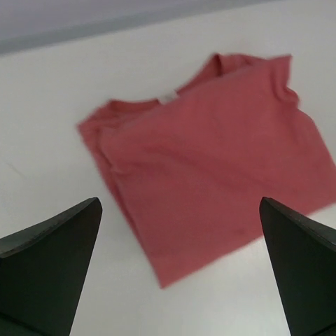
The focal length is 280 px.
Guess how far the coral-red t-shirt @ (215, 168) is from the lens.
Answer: 346 millimetres
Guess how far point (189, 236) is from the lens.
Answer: 336 millimetres
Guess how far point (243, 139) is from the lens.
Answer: 354 millimetres
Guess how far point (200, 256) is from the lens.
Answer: 336 millimetres
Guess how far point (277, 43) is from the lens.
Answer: 386 millimetres
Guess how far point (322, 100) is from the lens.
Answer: 369 millimetres
